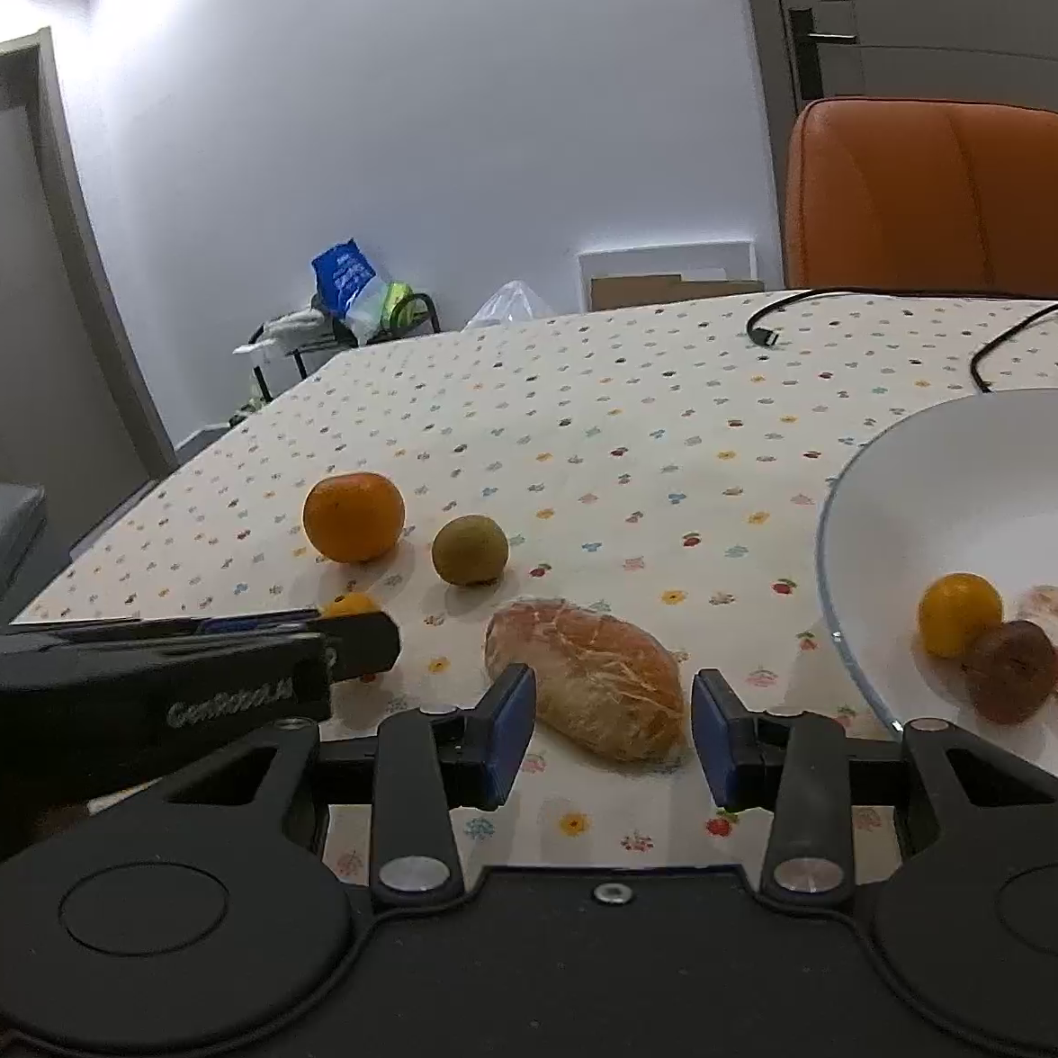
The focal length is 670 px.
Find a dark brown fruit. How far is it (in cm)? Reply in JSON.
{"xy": [1010, 669], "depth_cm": 13.9}
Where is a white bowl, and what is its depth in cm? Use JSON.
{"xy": [865, 503], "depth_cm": 19.2}
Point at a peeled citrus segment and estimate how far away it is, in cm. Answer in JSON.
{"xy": [586, 687], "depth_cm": 17.8}
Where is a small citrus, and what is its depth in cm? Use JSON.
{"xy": [959, 613], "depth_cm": 16.0}
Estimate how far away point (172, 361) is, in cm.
229.5
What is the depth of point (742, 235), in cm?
155.6
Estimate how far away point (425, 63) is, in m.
1.455
